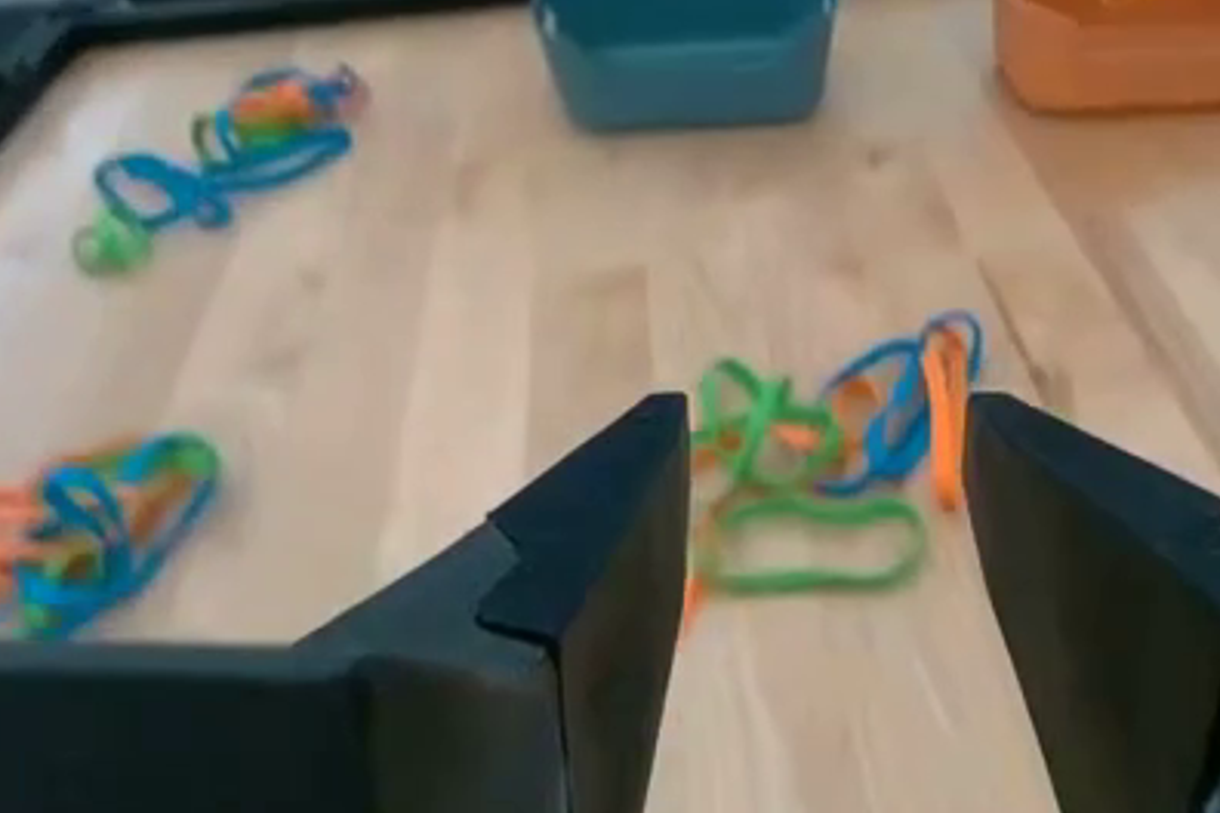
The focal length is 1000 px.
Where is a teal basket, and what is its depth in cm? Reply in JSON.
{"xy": [688, 26], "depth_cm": 56.7}
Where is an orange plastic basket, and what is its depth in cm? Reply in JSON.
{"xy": [1147, 23], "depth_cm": 56.3}
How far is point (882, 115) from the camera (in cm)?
52.0
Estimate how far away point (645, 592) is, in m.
0.08
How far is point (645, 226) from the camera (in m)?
0.46
